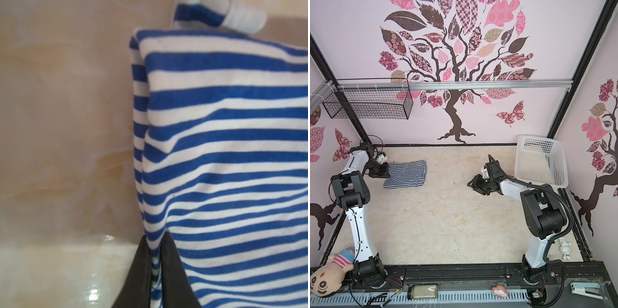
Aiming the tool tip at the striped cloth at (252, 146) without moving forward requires 5 centimeters right and 5 centimeters up.
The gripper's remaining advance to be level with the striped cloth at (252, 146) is 1 centimeter.
